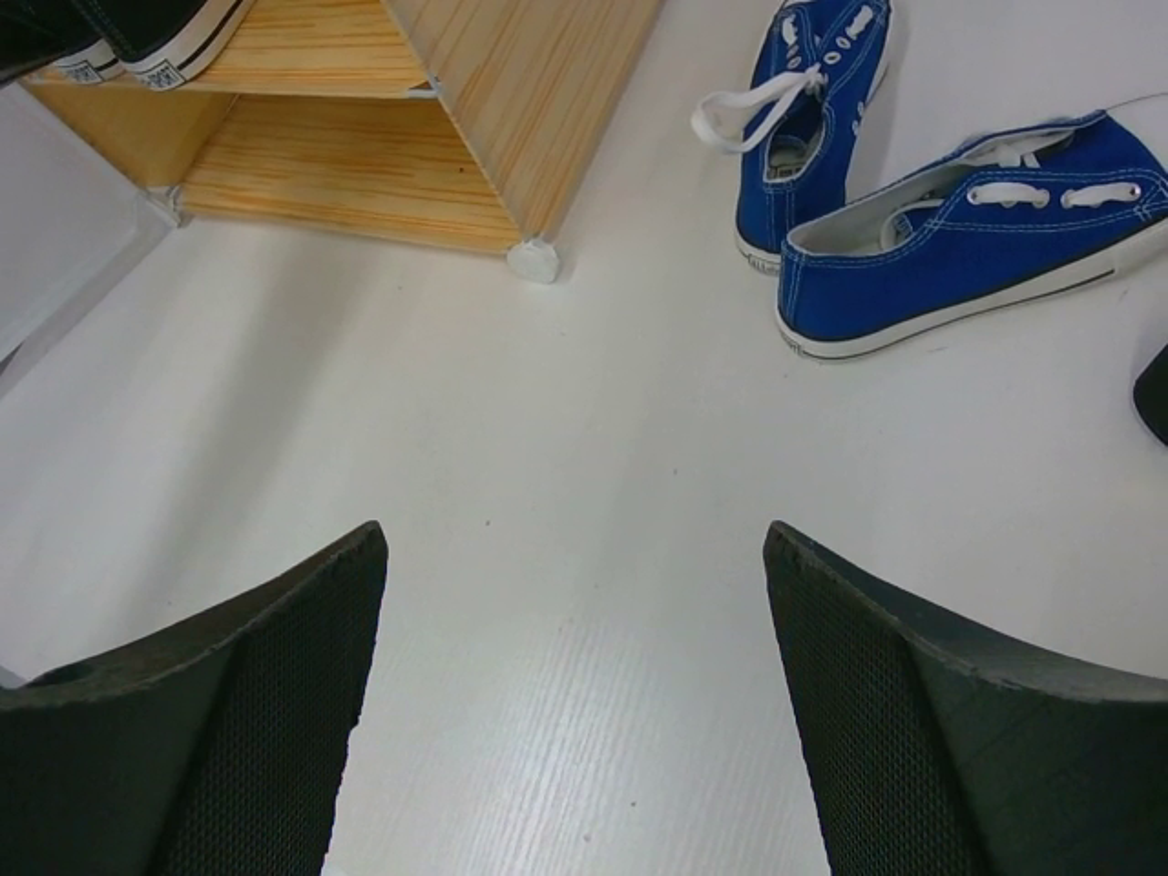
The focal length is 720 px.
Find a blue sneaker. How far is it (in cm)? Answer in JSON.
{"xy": [825, 53], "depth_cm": 43.9}
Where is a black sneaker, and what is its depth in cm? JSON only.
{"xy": [165, 41], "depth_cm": 45.2}
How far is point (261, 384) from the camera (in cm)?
55.5
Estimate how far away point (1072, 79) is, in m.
0.449
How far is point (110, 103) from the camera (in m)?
0.594
